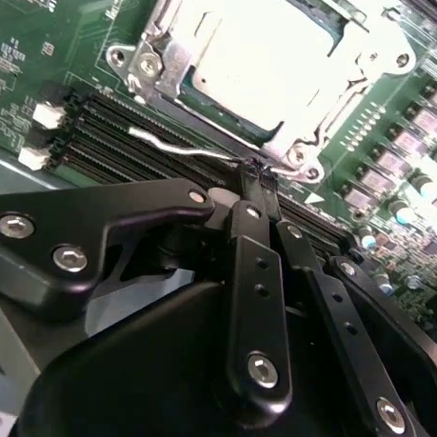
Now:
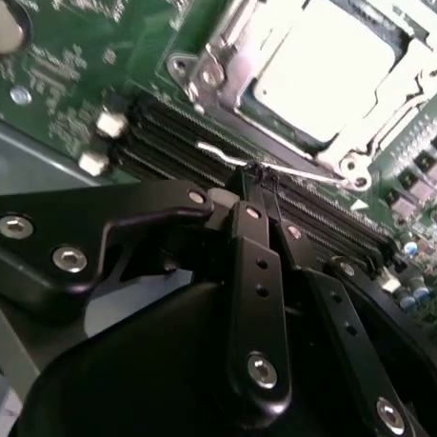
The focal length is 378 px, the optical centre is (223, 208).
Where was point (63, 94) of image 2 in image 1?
[3, 88]
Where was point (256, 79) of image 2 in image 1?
[194, 67]
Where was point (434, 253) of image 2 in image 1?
[396, 248]
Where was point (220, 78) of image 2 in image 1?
[158, 67]
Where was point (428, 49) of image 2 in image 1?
[365, 31]
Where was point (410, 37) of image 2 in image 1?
[347, 20]
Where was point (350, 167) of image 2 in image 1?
[299, 157]
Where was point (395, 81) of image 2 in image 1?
[335, 65]
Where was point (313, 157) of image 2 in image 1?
[260, 148]
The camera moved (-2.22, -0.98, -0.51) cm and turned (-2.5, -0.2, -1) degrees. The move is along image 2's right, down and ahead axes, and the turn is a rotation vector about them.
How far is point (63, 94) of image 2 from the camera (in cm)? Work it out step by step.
Same point in image 1: (3, 88)
Lens distortion: small
Without the rotation = (3, 88) rotated by (2.5, 0.2, 1) degrees = (4, 66)
Disparity in x = 4 - 63 = -59 px
Pixels from centre = 4 - 223 = -219 px
Depth = (focal length * move right - pixels from centre * move ahead) / disparity = (378 * (-2.22) - (-219) * (-0.51)) / (-59) = (-839.16 - 111.69) / (-59) = -950.85 / (-59) = 16.1 cm
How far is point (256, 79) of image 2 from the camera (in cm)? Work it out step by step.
Same point in image 1: (194, 67)
Lens distortion: small
Without the rotation = (194, 67) rotated by (2.5, 0.2, 1) degrees = (197, 47)
Disparity in x = 197 - 256 = -59 px
Pixels from centre = 197 - 223 = -26 px
Depth = (focal length * move right - pixels from centre * move ahead) / disparity = (378 * (-2.22) - (-26) * (-0.51)) / (-59) = (-839.16 - 13.26) / (-59) = -852.42 / (-59) = 14.4 cm
